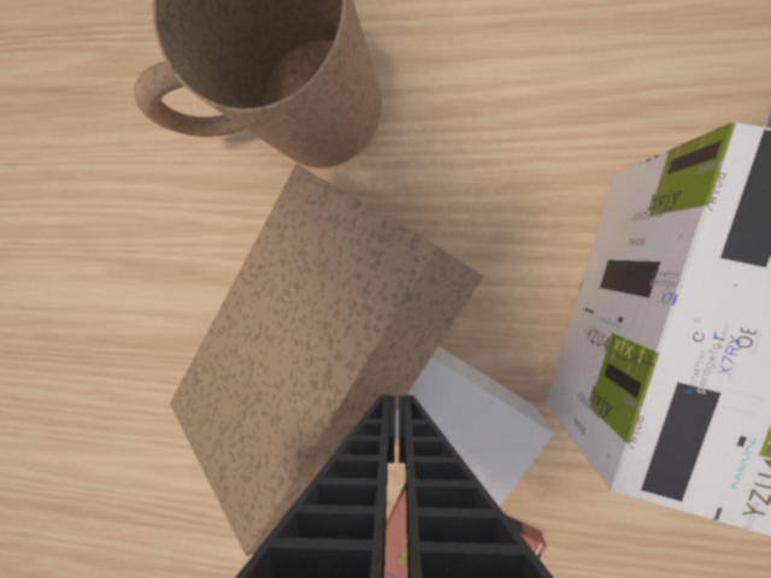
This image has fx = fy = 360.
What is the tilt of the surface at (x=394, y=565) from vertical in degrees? 90
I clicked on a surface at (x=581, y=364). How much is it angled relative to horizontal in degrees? 90
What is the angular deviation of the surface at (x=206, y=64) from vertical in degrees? 0
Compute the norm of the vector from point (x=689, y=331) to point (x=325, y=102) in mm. 153
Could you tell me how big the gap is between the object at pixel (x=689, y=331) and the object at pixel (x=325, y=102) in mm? 129
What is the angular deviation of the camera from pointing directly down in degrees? 9
